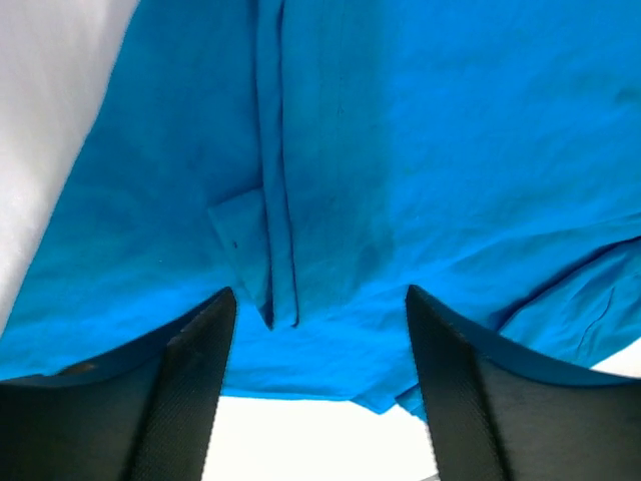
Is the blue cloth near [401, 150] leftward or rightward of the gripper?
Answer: Right
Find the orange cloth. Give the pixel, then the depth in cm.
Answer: No orange cloth visible
